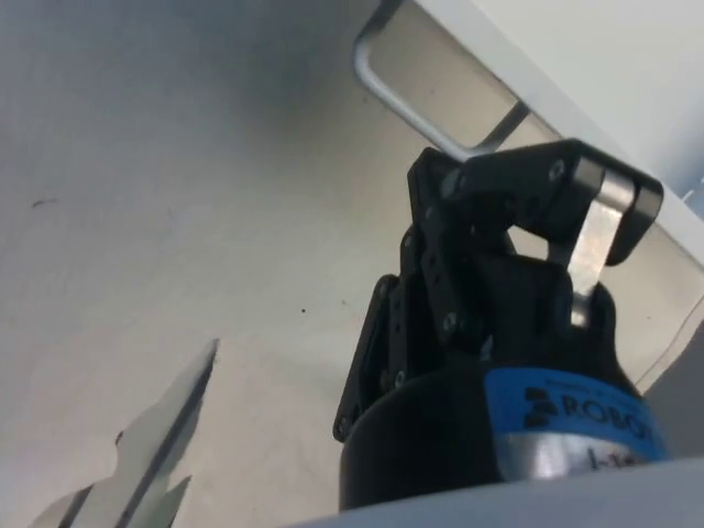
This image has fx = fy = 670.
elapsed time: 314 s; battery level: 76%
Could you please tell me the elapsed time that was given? The elapsed time given is 314 s.
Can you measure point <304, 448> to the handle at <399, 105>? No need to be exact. I get 29 centimetres.
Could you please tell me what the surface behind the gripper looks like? It is a pale, off-white surface with a few small dark marks and a jagged edge at the lower left.
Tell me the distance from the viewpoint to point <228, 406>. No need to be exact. Point <228, 406> sits about 53 centimetres away.
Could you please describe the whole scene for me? A black robotic gripper with a blue and silver label reaches in from the lower right, close to a metal handle on a white, panel-like object. Behind it is a pale, off-white surface with a few small dark marks. At the lower left, the pale surface has a jagged edge, with grey and dark stripes showing beyond it.
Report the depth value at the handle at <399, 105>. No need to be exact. Its depth is about 49 centimetres.
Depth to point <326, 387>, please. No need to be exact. Around 55 centimetres.
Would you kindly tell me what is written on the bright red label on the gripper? The label is actually blue and silver rather than red, and the letters "ROBOT" can be seen on it.
